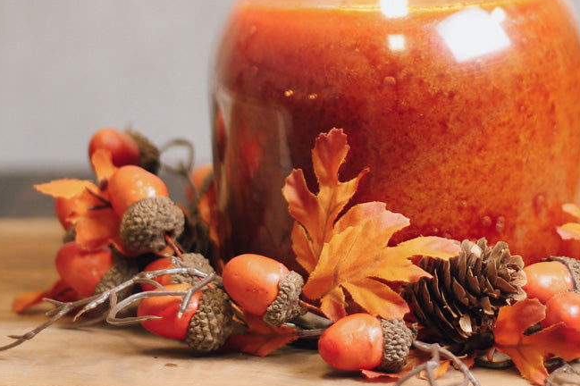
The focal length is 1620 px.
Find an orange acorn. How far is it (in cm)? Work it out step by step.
Pixel: (365, 343)
Endpoints: (319, 343), (411, 344)
Size in pixels = √((411 - 319)² + (344 - 343)²) = 92 px
Physical size ≈ 2.7 cm
Distance from the camera = focal length × physical size / size in pixels = 1620 × 2.7 / 92 = 47.5 cm
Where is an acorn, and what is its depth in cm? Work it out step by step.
Pixel: (193, 319)
Endpoints: (143, 298), (232, 329)
Size in pixels = √((232 - 143)² + (329 - 298)²) = 94 px
Physical size ≈ 2.9 cm
Distance from the camera = focal length × physical size / size in pixels = 1620 × 2.9 / 94 = 50.0 cm
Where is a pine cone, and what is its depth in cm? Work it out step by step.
Pixel: (466, 292)
Endpoints: (423, 326), (519, 255)
Size in pixels = √((519 - 423)² + (326 - 255)²) = 119 px
Physical size ≈ 3.6 cm
Distance from the camera = focal length × physical size / size in pixels = 1620 × 3.6 / 119 = 49.0 cm
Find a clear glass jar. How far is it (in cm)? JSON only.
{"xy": [402, 66], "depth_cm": 49.9}
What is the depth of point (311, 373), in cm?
48.9
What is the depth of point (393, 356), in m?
0.481
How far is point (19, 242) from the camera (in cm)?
64.7
